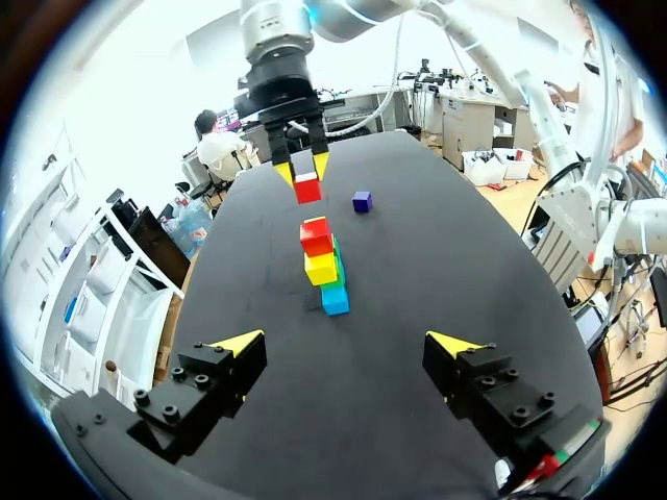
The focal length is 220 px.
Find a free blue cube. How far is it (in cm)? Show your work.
Location: (335, 297)
Endpoints: (322, 302), (348, 299)
Size in the image = √((348 − 322)² + (302 − 299)²) = 26 px
Actual size ≈ 3.4 cm
Distance from the camera = focal length × actual size ÷ size in the image = 220 × 3.4 ÷ 26 = 28.8 cm
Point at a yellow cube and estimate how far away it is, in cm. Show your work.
Location: (320, 268)
Endpoints: (304, 269), (336, 268)
Size in the image = √((336 − 304)² + (269 − 268)²) = 32 px
Actual size ≈ 3.5 cm
Distance from the camera = focal length × actual size ÷ size in the image = 220 × 3.5 ÷ 32 = 24.1 cm
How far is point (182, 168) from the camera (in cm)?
210.2
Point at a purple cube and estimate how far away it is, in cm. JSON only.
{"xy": [362, 200], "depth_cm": 41.6}
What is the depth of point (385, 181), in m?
0.50
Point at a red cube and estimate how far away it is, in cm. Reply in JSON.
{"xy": [316, 239], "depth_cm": 23.8}
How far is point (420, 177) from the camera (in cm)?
49.0
